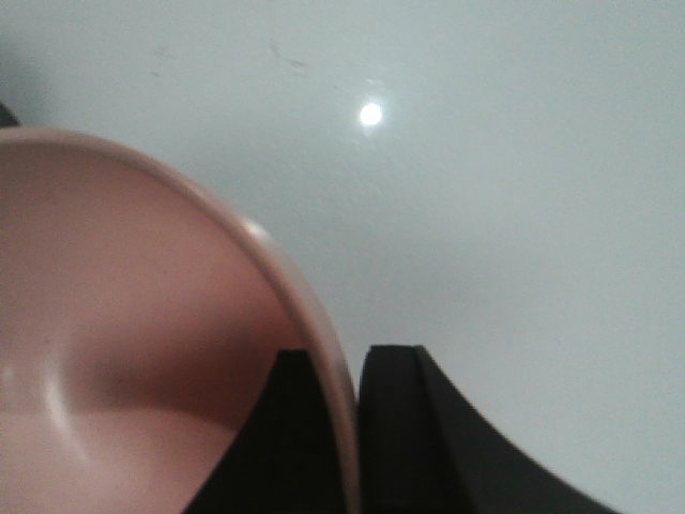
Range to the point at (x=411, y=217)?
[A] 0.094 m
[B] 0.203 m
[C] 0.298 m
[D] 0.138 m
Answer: C
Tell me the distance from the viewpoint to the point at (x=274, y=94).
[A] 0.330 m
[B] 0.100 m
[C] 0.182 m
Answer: A
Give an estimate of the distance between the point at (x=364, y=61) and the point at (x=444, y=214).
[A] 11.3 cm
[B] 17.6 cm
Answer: A
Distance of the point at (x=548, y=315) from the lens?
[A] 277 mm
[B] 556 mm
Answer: A
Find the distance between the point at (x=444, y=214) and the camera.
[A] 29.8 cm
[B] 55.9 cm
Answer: A
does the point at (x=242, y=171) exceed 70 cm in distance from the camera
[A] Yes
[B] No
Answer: B
